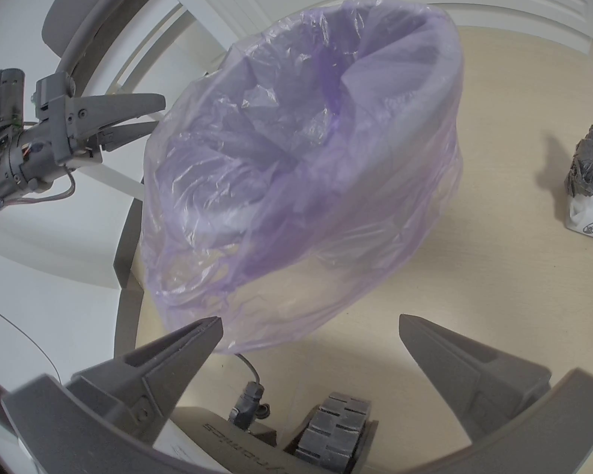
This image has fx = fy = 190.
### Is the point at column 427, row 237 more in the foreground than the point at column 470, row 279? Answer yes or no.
No.

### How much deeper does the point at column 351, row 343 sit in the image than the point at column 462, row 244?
4.5 cm, approximately.

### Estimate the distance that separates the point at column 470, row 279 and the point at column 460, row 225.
Around 7.5 cm, point to point.

